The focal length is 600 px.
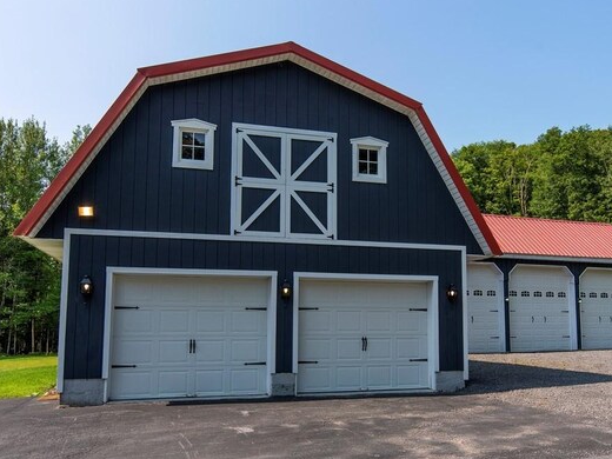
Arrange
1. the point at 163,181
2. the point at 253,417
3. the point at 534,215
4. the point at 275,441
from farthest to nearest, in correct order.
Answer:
1. the point at 534,215
2. the point at 163,181
3. the point at 253,417
4. the point at 275,441

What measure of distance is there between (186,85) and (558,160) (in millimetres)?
41814

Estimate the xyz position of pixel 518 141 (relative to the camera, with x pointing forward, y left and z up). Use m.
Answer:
(56.64, -20.53, 8.48)

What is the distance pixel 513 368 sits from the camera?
46.3ft

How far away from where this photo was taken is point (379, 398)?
33.8 ft

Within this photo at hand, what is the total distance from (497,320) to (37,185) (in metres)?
25.0

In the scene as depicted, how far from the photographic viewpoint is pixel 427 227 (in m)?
11.5

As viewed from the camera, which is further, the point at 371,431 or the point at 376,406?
the point at 376,406

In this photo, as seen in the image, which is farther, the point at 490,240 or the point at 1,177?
the point at 1,177

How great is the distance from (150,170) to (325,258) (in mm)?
3433

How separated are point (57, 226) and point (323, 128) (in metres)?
4.89

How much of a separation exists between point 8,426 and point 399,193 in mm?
7377

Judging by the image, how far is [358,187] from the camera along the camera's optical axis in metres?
11.2

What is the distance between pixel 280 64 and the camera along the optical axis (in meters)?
11.0

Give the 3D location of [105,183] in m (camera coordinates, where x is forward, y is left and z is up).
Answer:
(9.98, 3.30, 0.77)

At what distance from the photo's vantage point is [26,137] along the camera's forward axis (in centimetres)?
3296

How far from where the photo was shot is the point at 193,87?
1056cm

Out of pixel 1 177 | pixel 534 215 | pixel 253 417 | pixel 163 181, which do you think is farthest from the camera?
pixel 534 215

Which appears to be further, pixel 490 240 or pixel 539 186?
pixel 539 186

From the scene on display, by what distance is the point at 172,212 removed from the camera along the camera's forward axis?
33.5 ft

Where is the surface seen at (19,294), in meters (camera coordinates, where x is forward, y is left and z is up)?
(29.06, 13.62, -3.10)

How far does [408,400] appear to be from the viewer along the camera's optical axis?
10.1m

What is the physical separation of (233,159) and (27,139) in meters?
26.5
